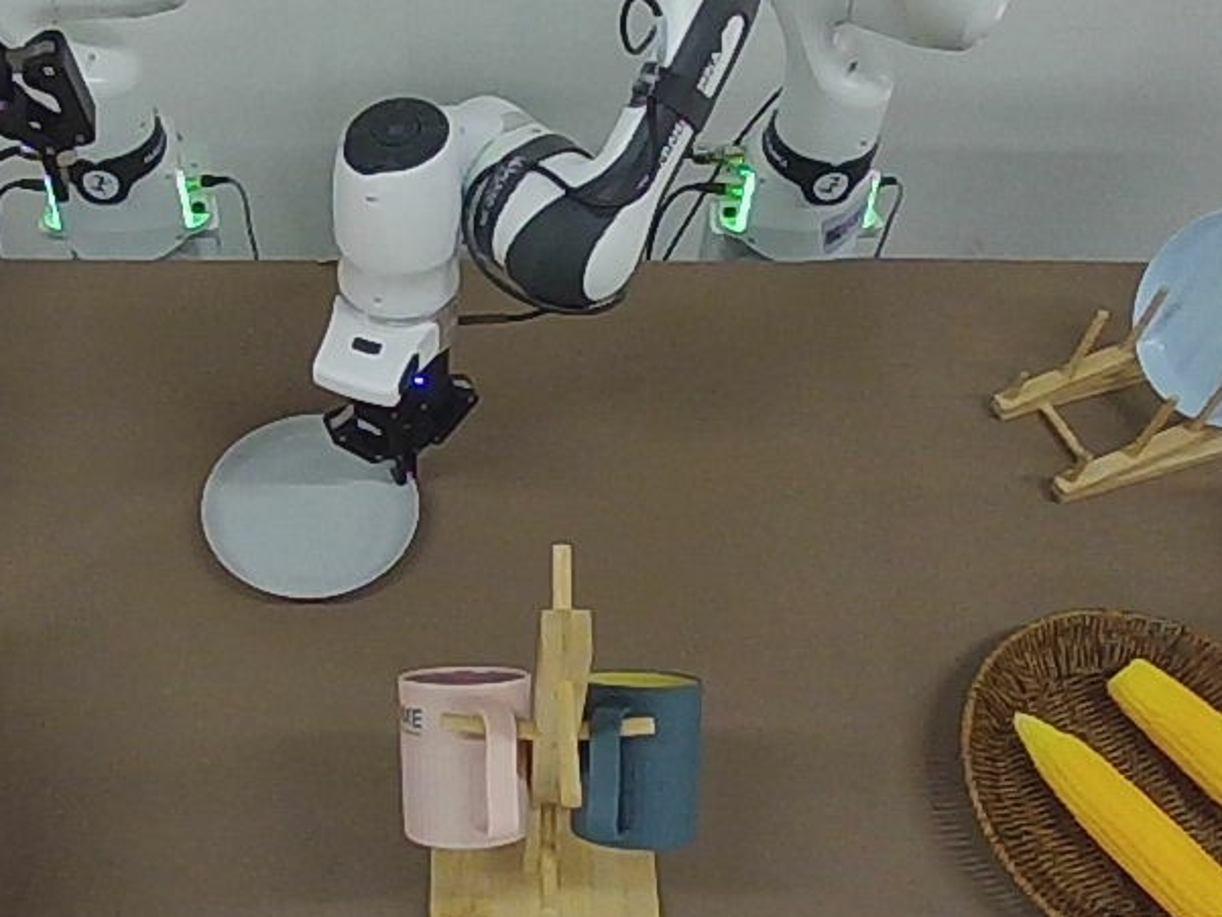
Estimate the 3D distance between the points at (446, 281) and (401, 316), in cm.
4.0
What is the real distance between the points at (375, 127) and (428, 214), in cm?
6.5
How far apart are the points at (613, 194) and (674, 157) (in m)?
0.058
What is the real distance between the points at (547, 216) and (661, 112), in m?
0.099
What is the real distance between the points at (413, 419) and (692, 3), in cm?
38.6
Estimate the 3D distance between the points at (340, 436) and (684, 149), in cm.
34.9
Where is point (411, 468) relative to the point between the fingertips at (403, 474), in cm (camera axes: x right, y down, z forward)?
0.8, -0.5, -2.1
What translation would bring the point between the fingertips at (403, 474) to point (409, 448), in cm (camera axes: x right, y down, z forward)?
0.7, -2.2, -3.5
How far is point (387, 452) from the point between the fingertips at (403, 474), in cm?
4.9
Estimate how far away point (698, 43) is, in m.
0.800
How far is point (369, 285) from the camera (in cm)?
86.6
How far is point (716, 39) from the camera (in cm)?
80.6
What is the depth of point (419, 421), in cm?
101.7
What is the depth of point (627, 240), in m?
0.837
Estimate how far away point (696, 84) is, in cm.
81.2
